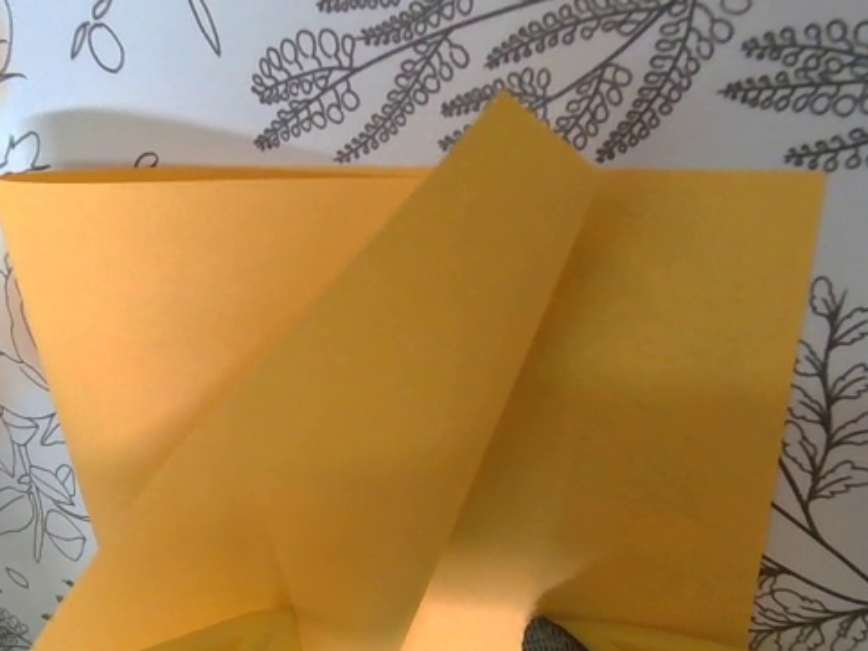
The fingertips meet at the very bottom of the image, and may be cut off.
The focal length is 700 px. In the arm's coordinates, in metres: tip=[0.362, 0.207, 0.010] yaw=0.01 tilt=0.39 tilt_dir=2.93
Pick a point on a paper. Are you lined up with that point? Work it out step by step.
Paper: at (290, 416)
Spot straight below the gripper: (434, 637)
Error right in the image ≈ -0.014 m
Error up in the image ≈ 0.034 m
Image right, in the arm's axes = (cos(yaw), sin(yaw)) = (cos(0.01), sin(0.01)) = (1.000, 0.010)
Image up, in the arm's axes = (-sin(yaw), cos(yaw)) = (-0.010, 1.000)
Move = error right × image right + error up × image up = -0.014 × (1.000, 0.010) + 0.034 × (-0.010, 1.000) = (-0.014, 0.034) m
Target = tip + move = (0.362, 0.207) + (-0.014, 0.034) = (0.348, 0.241) m
Length of the move = √((-0.014)² + 0.034²) = 0.037 m
Lined up (within 0.02 m)? 0.037 ≥ 0.02, so no
